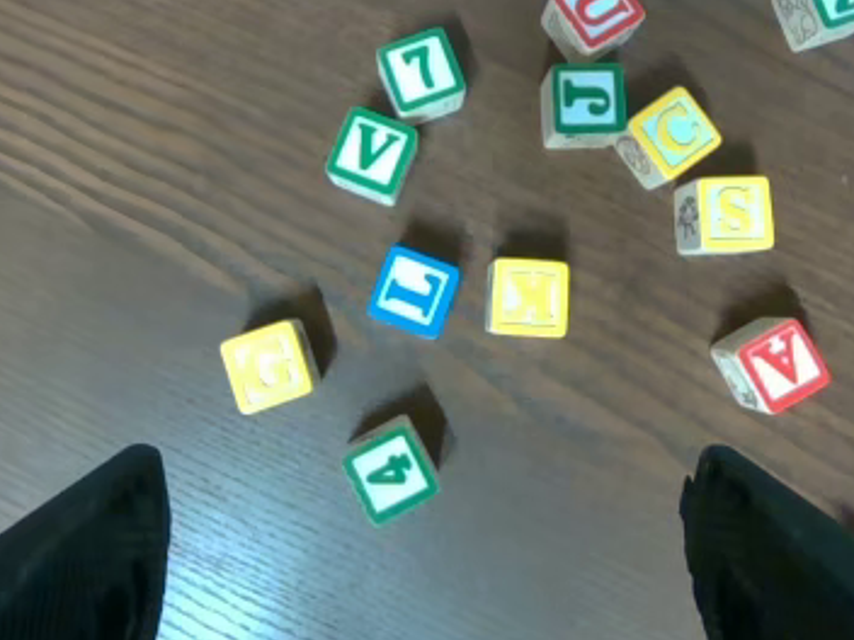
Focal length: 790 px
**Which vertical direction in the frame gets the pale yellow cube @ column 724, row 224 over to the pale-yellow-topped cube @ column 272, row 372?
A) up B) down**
B

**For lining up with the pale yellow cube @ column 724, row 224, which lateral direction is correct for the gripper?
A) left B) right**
B

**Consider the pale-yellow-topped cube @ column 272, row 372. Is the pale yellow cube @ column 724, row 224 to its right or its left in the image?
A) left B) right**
B

